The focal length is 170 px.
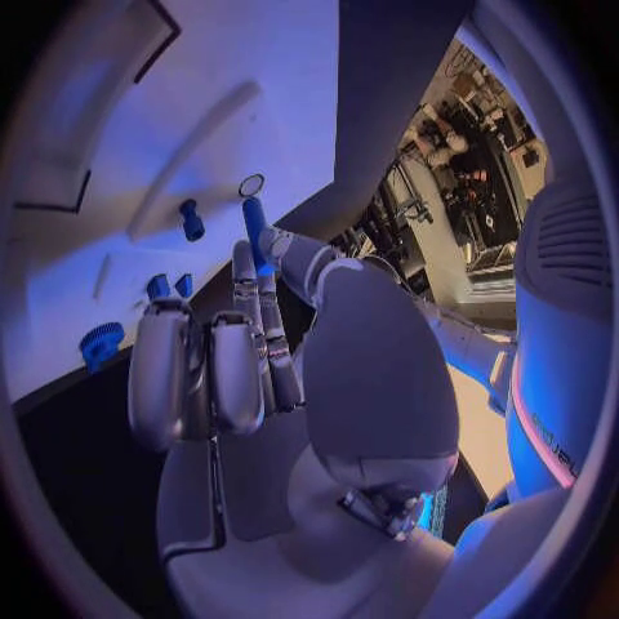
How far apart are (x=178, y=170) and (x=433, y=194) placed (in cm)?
305.1

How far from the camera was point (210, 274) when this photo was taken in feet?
0.729

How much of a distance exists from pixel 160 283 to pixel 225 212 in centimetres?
8.2

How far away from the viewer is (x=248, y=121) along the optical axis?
73mm

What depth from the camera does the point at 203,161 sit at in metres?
0.075

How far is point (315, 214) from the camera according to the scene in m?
0.285

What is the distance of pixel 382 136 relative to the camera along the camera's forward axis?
157 mm

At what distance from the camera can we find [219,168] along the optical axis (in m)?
0.087

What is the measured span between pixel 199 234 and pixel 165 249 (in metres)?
0.049

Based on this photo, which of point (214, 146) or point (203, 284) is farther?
point (203, 284)

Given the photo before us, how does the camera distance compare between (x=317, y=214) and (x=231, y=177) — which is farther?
(x=317, y=214)

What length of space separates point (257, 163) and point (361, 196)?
306mm

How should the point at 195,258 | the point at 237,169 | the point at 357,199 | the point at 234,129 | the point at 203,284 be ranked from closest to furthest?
the point at 234,129 → the point at 237,169 → the point at 195,258 → the point at 203,284 → the point at 357,199

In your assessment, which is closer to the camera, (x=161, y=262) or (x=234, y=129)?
(x=234, y=129)

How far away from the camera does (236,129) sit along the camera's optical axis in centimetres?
7.2

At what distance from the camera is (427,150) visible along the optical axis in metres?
1.382

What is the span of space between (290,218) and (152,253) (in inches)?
7.30

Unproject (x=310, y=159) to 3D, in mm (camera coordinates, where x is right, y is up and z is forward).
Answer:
(5, 114, 141)

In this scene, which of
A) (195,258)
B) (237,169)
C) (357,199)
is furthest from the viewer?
(357,199)

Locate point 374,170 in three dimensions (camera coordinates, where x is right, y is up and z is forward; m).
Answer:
(0.118, 0.187, 0.243)

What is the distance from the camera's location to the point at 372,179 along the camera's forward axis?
27.9 centimetres

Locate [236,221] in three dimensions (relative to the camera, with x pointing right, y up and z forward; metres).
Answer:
(-0.068, 0.070, 0.156)

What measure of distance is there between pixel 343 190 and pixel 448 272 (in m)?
3.006
